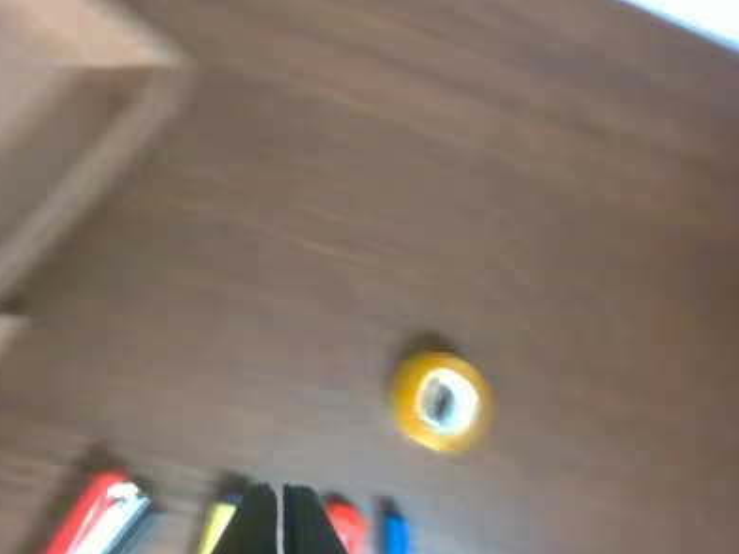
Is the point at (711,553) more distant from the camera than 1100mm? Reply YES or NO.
NO
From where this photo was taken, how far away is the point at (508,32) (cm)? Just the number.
43.9
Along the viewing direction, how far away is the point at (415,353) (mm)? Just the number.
395
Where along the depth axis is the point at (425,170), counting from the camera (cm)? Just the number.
40.8
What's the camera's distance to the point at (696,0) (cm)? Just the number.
46.8
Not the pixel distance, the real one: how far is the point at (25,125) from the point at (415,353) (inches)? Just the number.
10.6
